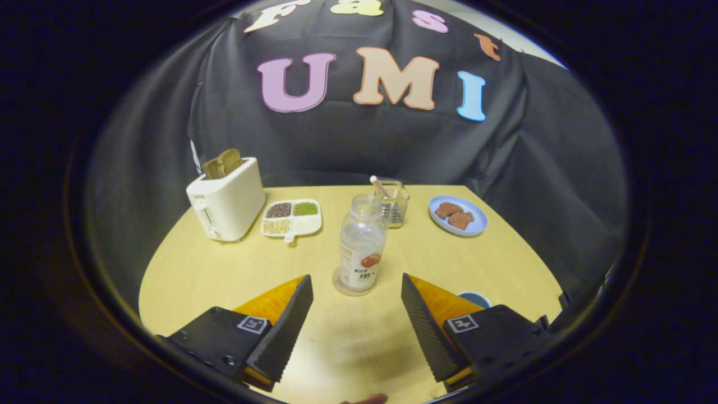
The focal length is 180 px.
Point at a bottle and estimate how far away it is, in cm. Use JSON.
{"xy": [365, 225], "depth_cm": 21.0}
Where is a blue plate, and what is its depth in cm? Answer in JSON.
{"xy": [477, 226], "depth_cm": 45.6}
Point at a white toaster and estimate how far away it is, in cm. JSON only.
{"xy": [228, 200], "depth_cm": 29.1}
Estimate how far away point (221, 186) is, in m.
0.271
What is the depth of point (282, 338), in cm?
6.4
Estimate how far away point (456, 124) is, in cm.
63.9
